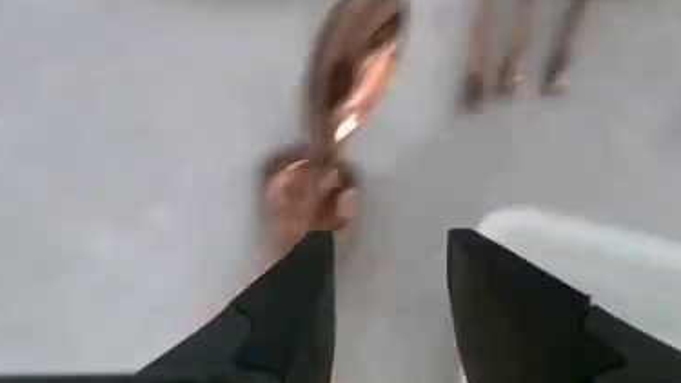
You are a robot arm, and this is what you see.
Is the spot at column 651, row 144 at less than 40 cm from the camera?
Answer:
Yes
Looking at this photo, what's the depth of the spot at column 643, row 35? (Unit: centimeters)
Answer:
Approx. 36.4 cm
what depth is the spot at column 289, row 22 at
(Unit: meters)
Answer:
Approx. 0.325 m
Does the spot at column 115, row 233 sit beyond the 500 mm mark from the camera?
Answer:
No
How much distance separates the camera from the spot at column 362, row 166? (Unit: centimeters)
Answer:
Approx. 27.2 cm
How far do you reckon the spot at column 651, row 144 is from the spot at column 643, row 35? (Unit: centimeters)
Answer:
Approx. 9.8 cm
